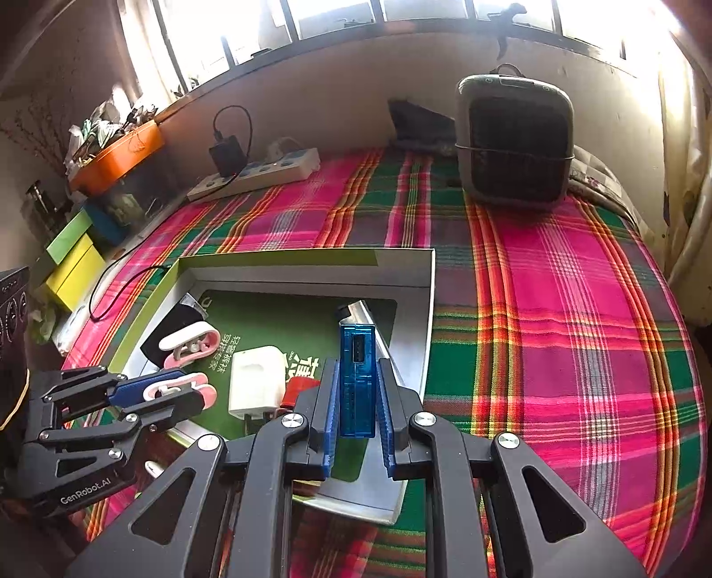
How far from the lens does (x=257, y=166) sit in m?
0.402

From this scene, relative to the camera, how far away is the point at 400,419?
3.14 inches

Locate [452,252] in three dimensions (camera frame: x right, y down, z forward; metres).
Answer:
(0.079, -0.037, 0.209)

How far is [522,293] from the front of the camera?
16.9cm

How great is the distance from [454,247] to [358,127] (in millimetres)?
304

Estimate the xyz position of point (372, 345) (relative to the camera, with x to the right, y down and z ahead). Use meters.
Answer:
(0.008, 0.021, 0.119)

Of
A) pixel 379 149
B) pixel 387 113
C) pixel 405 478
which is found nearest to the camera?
pixel 405 478

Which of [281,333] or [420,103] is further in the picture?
[420,103]

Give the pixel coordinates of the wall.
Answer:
(425, 329)

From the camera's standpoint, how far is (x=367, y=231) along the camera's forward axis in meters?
0.248

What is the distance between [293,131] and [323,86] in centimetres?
10.3

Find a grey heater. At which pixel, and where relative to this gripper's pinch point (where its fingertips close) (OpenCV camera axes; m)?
(516,137), offset (0.140, -0.176, 0.047)

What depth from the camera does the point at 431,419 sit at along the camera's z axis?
3.10 inches

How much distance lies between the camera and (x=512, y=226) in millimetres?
215

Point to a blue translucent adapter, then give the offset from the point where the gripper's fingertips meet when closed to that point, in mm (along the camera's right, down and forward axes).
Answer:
[358, 378], offset (0, -1, -13)

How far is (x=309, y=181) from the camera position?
1.182ft

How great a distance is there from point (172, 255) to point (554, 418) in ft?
1.449

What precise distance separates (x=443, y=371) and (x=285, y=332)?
10.8cm

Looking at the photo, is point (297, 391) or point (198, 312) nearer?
point (297, 391)

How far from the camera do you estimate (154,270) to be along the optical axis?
1.011 feet
